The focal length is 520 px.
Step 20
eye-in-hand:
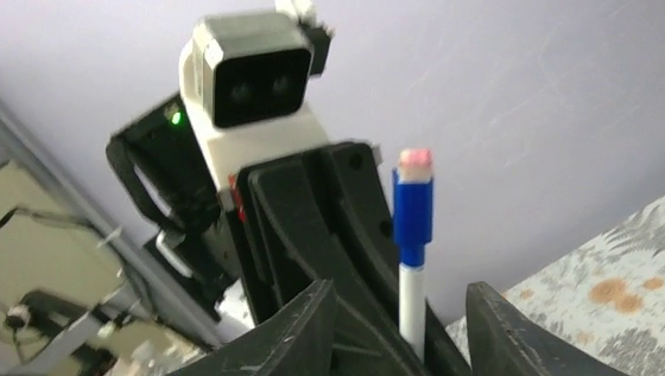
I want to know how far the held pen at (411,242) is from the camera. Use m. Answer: 0.165 m
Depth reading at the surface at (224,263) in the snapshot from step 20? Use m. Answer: 0.308 m
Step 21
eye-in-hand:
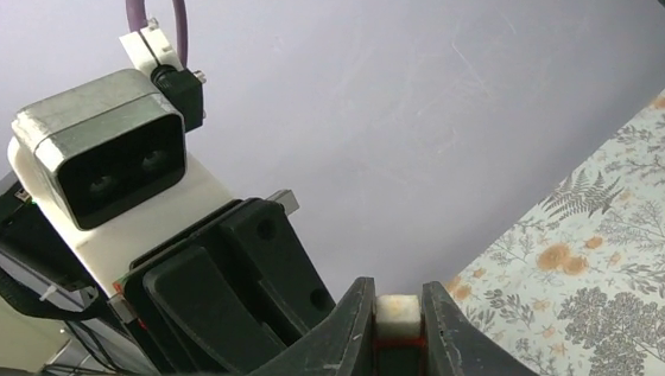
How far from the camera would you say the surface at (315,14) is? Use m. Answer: 0.682 m
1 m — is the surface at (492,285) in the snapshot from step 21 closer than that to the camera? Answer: yes
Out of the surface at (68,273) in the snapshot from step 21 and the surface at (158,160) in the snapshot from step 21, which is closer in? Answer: the surface at (158,160) in the snapshot from step 21
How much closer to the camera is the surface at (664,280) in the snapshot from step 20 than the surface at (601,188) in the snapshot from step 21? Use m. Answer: 0.127 m
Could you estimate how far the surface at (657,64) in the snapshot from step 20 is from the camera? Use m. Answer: 0.668 m
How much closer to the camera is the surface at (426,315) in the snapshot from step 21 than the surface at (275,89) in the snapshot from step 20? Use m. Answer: 0.110 m
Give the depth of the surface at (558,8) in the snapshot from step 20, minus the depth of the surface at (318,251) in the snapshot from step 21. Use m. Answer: -0.108 m
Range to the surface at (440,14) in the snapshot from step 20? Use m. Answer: 0.669 m
